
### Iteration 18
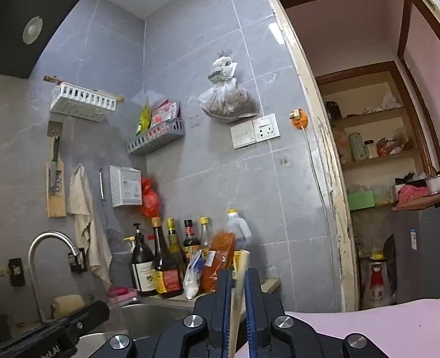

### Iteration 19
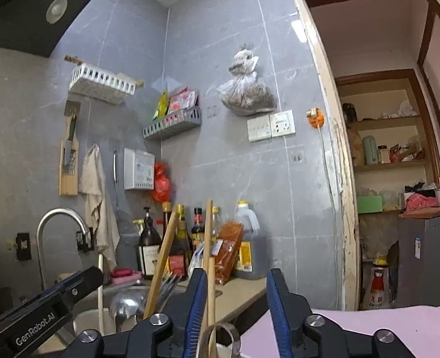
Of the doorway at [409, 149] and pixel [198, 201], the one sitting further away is the doorway at [409, 149].
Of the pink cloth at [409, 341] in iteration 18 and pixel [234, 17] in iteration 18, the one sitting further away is pixel [234, 17] in iteration 18.
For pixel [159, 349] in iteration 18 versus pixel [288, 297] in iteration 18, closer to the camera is pixel [159, 349] in iteration 18.
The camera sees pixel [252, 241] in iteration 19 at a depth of 70 centimetres.
